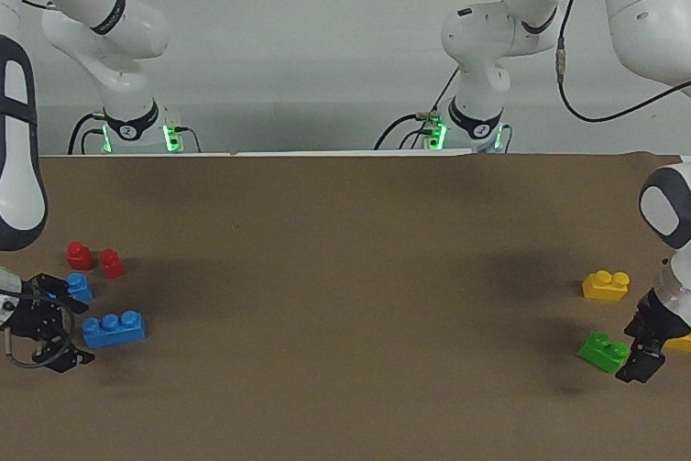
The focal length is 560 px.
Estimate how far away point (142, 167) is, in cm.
121.5
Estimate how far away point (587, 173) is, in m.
1.222
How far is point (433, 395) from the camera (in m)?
0.925
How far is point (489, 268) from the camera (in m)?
1.074
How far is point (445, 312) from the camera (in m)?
1.019
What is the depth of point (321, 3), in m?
1.622
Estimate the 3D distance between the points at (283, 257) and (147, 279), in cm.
25.8
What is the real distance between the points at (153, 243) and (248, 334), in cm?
28.2
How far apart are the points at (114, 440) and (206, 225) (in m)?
0.444
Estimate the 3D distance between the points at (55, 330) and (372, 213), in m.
0.631
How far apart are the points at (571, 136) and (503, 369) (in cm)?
145.4
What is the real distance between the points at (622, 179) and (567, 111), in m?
0.876
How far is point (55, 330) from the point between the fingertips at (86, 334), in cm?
8.5
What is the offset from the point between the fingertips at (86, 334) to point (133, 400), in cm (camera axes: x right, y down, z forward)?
7.3, 10.8, 0.8
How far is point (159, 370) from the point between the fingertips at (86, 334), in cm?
13.1
